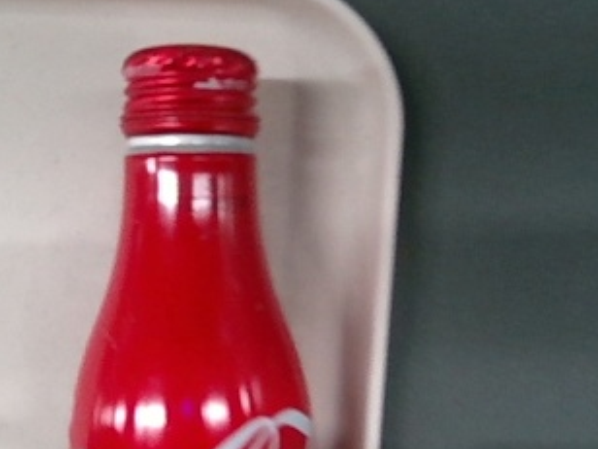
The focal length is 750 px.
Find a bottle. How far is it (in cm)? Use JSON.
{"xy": [191, 418], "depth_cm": 13.7}
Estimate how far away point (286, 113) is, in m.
0.182
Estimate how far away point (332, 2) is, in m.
0.173
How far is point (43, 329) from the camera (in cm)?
19.0
